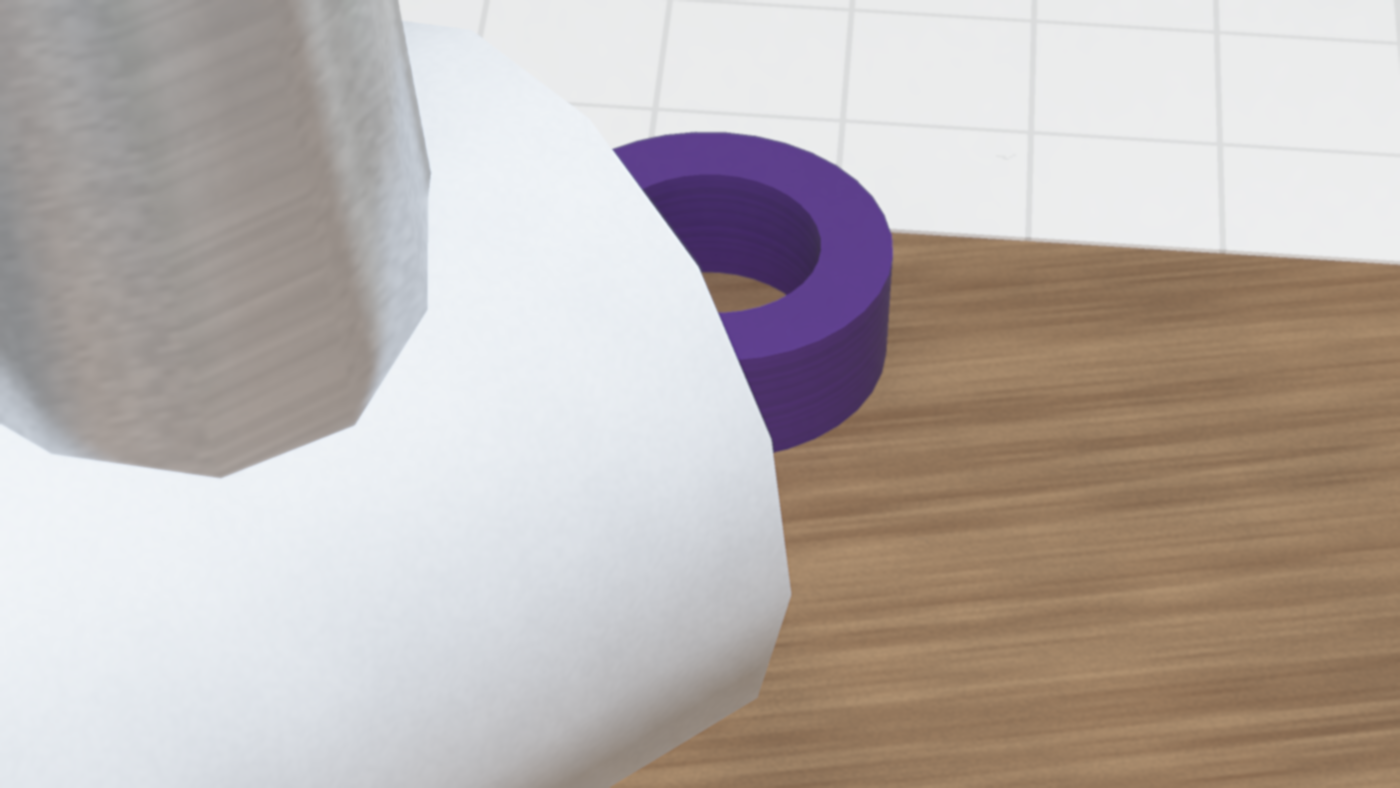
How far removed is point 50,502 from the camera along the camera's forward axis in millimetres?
352

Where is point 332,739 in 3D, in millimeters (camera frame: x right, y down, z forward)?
(-31, 30, 362)

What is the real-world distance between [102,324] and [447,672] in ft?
0.148

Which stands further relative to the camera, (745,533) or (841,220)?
(841,220)

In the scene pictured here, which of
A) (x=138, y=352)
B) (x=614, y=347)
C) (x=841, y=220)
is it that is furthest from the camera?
(x=841, y=220)

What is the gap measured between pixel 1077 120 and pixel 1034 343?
0.055 meters

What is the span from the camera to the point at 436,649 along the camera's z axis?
0.367m

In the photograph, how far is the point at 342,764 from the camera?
1.195 feet

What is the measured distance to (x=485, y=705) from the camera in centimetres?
37.3

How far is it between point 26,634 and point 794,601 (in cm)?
25.4

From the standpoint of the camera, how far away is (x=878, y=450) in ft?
2.016

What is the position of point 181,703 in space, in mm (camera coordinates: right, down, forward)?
(-43, 26, 353)

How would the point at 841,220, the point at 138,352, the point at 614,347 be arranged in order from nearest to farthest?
the point at 138,352
the point at 614,347
the point at 841,220

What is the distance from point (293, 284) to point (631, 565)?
44mm

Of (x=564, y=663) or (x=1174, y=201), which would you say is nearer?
(x=564, y=663)

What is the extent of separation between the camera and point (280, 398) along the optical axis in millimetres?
358

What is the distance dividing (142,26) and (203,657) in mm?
54

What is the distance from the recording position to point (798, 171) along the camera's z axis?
63.3cm

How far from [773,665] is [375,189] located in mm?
229

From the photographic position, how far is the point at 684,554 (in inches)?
15.08

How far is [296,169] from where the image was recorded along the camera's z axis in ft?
1.151

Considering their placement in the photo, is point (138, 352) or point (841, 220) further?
point (841, 220)

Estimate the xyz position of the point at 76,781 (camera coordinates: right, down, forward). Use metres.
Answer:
(-0.051, 0.032, 0.348)
